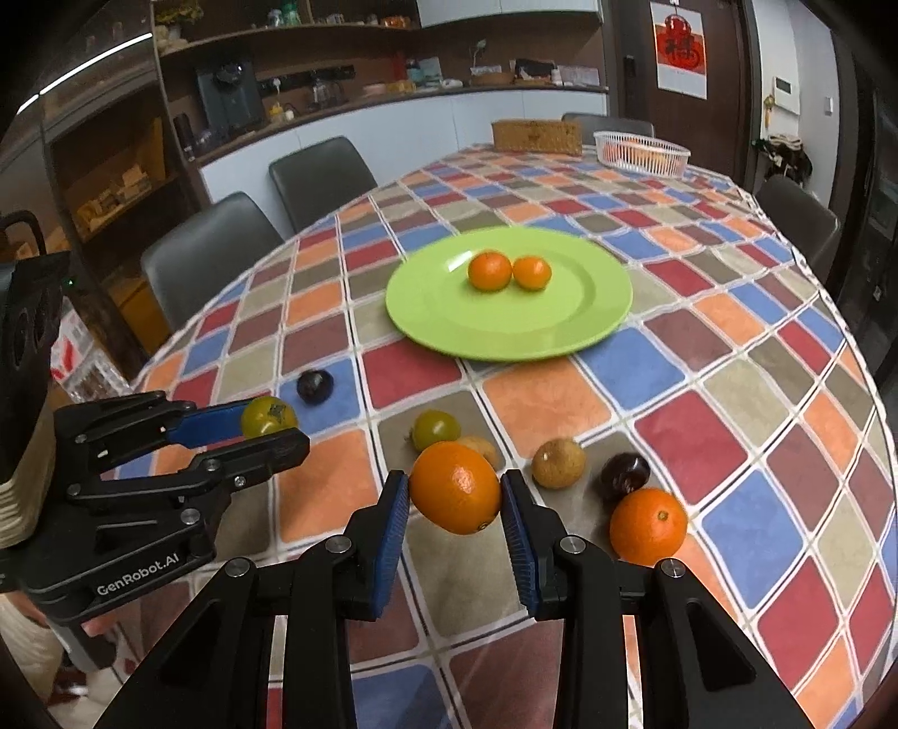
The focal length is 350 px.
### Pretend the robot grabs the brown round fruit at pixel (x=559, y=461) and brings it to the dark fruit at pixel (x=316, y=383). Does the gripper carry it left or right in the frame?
Left

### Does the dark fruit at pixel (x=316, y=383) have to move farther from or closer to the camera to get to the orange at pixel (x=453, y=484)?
Closer

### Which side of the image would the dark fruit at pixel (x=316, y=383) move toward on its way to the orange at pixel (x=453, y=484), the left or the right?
Right

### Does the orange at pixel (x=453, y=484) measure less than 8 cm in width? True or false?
True

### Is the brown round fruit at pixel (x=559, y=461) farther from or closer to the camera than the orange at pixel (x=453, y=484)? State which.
Farther

